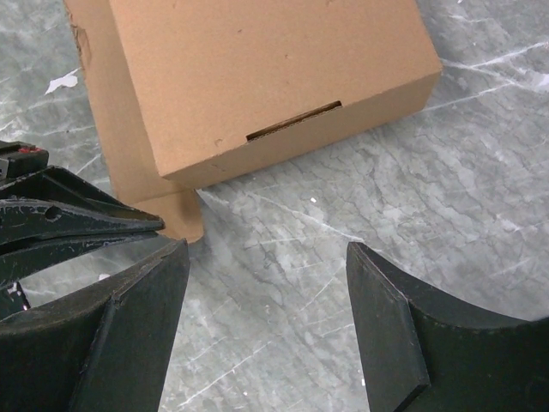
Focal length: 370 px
Taking depth into account, the point at (458, 263) and the point at (119, 133) are 10.6 inches apart.
The vector from the point at (22, 305) to the point at (76, 297) has a length of 11.4 inches.
The actual distance between the point at (44, 282) and the point at (473, 394) is close to 13.7 inches.
From the lens, the point at (458, 263) is about 10.1 inches away.
